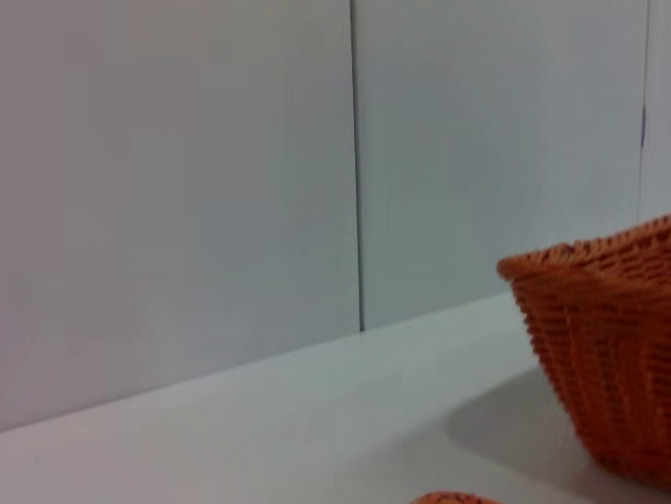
Say the depth of the orange basket. (in mm) Just the number. If something is missing from the image, reply "unknown". Answer: 309
Less than 220 millimetres from the camera: is that where point 517,390 is? Answer: no
Which is closest to the camera between point 247,470 and the pale grey wall at 177,189? If something is missing from the image, reply "unknown". Answer: point 247,470
Is a broad white desk in the frame? Answer: yes
